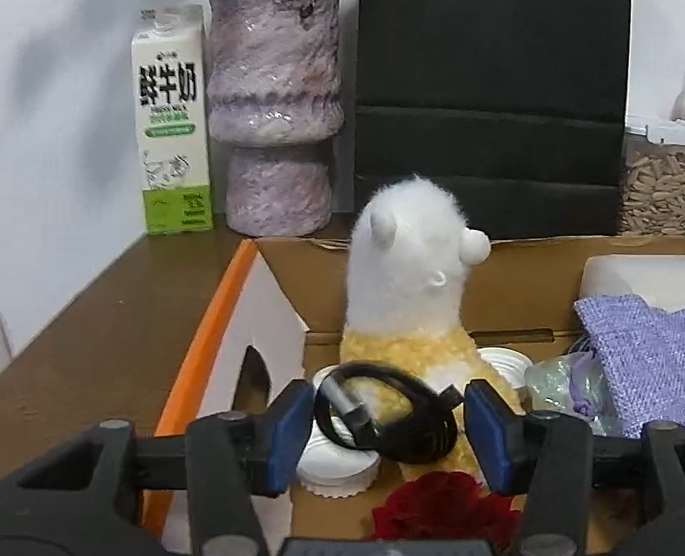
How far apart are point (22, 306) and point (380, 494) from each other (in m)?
0.728

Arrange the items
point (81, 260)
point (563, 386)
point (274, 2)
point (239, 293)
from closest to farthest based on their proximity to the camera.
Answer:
point (563, 386) → point (239, 293) → point (274, 2) → point (81, 260)

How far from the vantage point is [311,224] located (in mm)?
536

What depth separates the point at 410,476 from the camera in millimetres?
206

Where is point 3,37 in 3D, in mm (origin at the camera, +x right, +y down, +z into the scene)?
(-467, -314, 575)

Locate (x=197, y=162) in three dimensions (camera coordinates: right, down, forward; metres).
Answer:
(-0.148, -0.115, 0.529)

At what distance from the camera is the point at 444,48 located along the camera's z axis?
0.449 m

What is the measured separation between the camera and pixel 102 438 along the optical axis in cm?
9.1

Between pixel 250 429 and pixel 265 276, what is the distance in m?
0.209

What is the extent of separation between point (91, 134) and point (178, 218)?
0.205 metres

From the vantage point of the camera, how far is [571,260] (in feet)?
1.053

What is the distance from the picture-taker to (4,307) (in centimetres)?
74.3

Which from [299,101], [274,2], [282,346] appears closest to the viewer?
[282,346]

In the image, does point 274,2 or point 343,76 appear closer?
point 274,2

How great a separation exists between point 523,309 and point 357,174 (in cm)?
22.5

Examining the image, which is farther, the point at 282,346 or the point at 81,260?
the point at 81,260

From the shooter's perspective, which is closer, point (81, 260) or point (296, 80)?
point (296, 80)

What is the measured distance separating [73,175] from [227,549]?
27.45 inches

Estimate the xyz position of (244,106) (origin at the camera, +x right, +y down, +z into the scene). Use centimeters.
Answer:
(-9.1, -15.4, 47.0)

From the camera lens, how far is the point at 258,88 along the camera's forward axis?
45.8cm

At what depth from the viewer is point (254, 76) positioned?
17.93 inches

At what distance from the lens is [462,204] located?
49.8 cm
